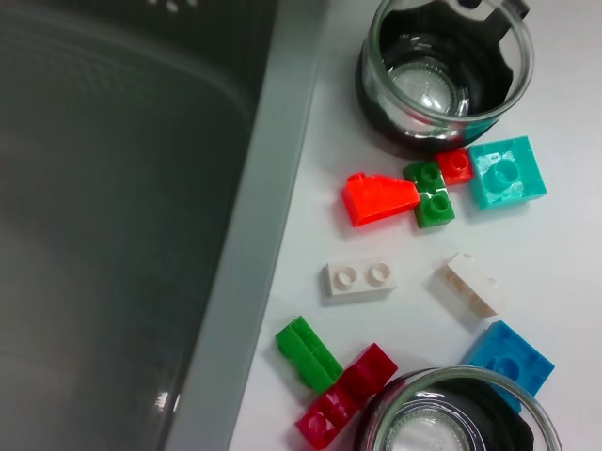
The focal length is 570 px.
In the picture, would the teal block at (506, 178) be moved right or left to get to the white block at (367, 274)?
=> Left.
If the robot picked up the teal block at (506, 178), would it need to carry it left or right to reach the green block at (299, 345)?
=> Left.
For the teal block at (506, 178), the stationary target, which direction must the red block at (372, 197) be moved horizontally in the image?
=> Right.
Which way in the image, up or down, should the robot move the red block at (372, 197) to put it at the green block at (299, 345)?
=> Down.
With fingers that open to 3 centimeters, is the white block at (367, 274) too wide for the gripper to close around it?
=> No.
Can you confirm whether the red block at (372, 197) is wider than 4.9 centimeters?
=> No.
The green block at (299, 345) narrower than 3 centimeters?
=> Yes.
